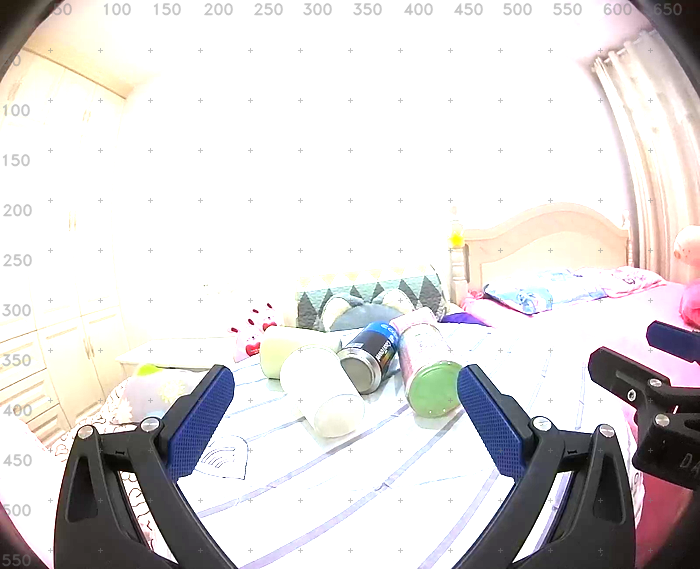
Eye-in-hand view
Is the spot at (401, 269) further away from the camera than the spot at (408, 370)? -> yes
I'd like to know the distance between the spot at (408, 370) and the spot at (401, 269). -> 102.8 centimeters
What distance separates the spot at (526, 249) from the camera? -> 127.2 centimeters
